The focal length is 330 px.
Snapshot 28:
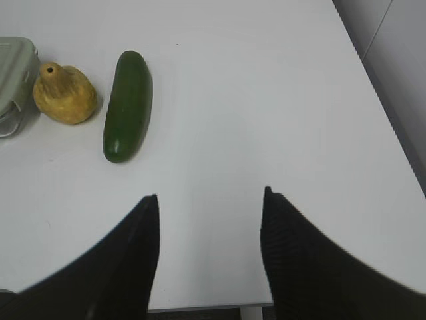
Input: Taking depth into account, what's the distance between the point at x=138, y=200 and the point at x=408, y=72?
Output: 446 millimetres.
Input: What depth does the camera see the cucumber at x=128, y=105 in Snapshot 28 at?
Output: 400 millimetres.
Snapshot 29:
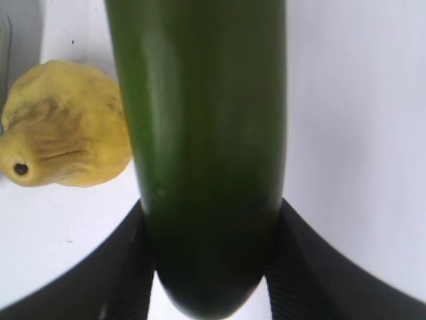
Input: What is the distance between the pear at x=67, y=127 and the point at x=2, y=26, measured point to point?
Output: 113 millimetres.
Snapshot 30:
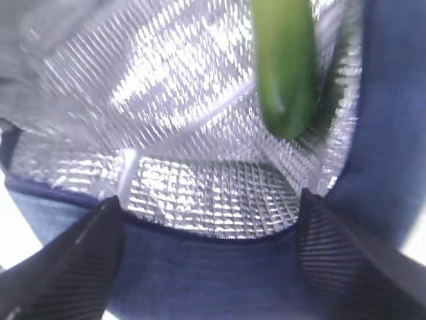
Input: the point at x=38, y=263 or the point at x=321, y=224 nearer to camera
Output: The point at x=38, y=263.
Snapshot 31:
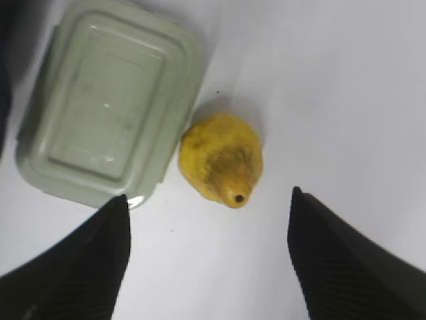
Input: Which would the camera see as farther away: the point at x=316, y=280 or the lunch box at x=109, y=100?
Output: The lunch box at x=109, y=100.
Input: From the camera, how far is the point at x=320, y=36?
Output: 295 millimetres.
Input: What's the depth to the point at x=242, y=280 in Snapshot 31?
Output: 314 millimetres.
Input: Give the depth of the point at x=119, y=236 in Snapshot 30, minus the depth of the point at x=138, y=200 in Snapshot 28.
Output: -254 millimetres.
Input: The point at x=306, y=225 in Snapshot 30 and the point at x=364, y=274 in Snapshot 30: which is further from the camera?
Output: The point at x=306, y=225 in Snapshot 30.
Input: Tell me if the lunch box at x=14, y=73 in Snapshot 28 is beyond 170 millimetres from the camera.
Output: Yes.
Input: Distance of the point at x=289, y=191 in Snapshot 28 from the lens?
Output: 378 millimetres.
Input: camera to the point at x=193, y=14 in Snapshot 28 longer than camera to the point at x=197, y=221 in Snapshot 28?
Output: Yes.
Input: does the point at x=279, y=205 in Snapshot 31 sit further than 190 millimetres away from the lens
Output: Yes.
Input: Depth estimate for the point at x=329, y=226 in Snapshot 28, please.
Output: 355 millimetres.
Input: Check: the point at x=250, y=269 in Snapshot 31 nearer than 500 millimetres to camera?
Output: Yes.
